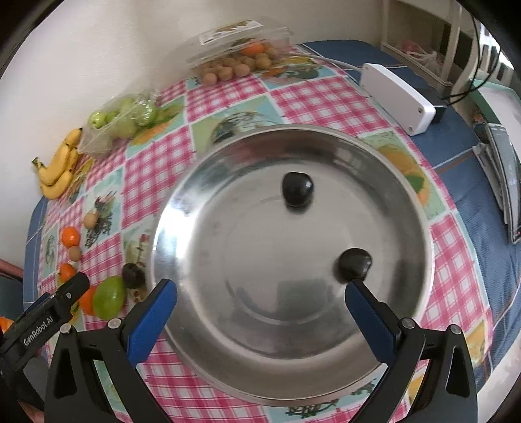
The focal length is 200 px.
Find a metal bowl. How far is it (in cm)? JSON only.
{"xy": [261, 322], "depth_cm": 15.0}
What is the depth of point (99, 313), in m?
0.15
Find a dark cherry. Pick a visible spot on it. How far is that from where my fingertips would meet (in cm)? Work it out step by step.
Where the fingertips would meet: pixel (261, 278), depth ≈ 12.9 cm
Dark cherry: pixel (297, 185), depth ≈ 16.2 cm
Ahead = object depth - fingertip depth = 16.2 - 12.9 = 3.3 cm
Right of the fingertips ≈ 3.0 cm
Down from the fingertips ≈ -6.8 cm
Straight-line distance = sqrt(ahead^2 + right^2 + down^2) = sqrt(3.3^2 + 3.0^2 + (-6.8)^2) = 8.1 cm
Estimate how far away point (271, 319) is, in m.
0.15
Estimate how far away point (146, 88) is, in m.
0.24
